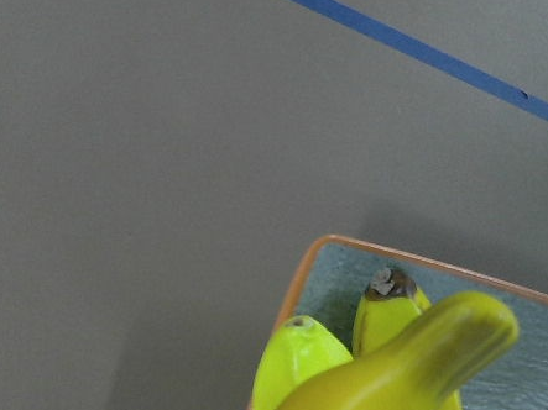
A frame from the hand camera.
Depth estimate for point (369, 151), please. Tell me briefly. The depth is 29 centimetres.
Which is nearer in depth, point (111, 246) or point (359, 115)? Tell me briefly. Should be point (111, 246).
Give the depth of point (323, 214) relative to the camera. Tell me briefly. Point (323, 214) sits about 28 centimetres away.
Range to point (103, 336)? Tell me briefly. Point (103, 336) sits about 24 centimetres away.
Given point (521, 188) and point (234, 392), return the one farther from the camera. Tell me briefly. I'd go with point (521, 188).
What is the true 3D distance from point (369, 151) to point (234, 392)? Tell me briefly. Roughly 13 centimetres in a straight line.
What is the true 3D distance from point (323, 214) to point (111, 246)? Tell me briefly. Roughly 10 centimetres in a straight line.
